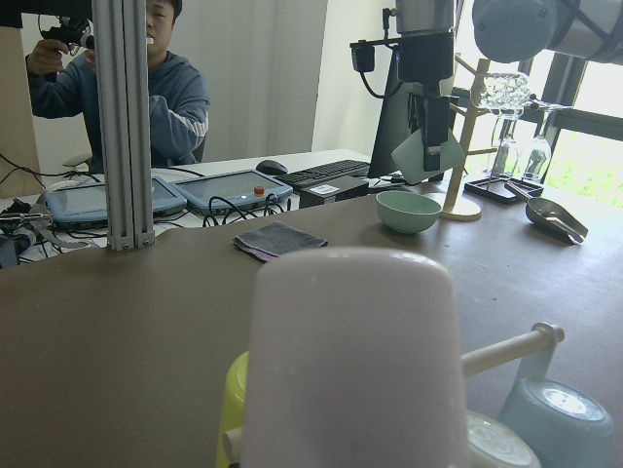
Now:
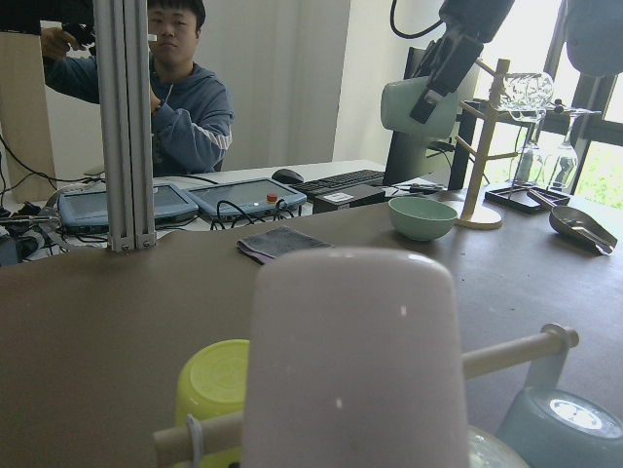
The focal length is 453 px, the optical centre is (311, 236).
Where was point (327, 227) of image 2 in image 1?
[318, 222]
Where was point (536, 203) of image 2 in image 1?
[513, 194]
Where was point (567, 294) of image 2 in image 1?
[543, 284]
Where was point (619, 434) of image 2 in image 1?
[600, 417]
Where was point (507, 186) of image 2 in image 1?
[485, 177]
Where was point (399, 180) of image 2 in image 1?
[384, 172]
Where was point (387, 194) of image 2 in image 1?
[371, 185]
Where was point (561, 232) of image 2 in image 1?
[536, 222]
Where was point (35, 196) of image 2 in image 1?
[20, 191]
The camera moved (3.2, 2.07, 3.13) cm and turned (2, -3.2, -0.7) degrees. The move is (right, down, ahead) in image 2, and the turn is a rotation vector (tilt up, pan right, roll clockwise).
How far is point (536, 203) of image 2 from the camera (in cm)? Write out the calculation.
Same point in image 1: (513, 194)
Lens distortion: small
Without the rotation = (513, 194) rotated by (-2, 3.2, 0.7) degrees = (544, 212)
Parallax in y = 212 − 203 = 9 px, too small to triangulate
Depth by eye ≈ 113.2 cm
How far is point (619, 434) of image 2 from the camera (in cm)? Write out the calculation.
Same point in image 1: (600, 417)
Lens distortion: small
Without the rotation = (600, 417) rotated by (-2, 3.2, 0.7) degrees = (639, 447)
Parallax in x = 639 − 619 = 20 px
Pixels from centre = 639 − 311 = 328 px
Depth = (focal length × move right − pixels from centre × move ahead) ÷ parallax = (453 × 3.2 − 328 × 3.13) ÷ 20 = (1449.6 − 1026.64) ÷ 20 = 422.96 ÷ 20 = 21.1 cm
